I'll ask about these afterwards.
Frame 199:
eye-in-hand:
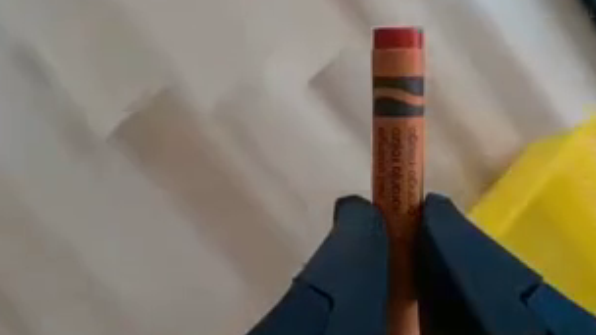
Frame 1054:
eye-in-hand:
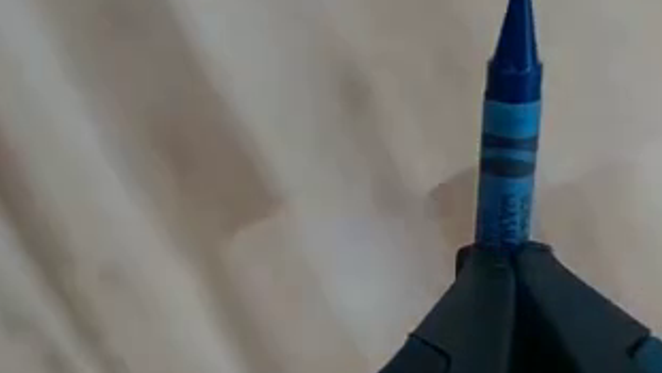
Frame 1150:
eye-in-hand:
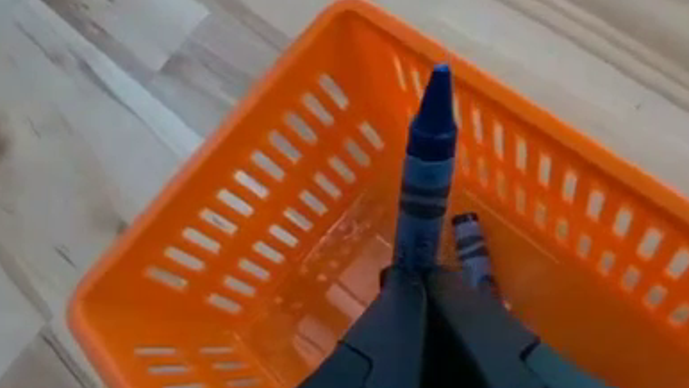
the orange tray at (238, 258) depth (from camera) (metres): 0.176
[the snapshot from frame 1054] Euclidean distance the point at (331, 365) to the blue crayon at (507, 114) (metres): 0.186
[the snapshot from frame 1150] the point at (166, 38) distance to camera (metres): 0.257
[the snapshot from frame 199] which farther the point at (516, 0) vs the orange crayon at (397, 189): point at (516, 0)
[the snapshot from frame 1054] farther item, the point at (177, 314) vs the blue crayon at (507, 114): point at (177, 314)
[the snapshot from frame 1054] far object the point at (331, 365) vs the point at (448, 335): point at (331, 365)
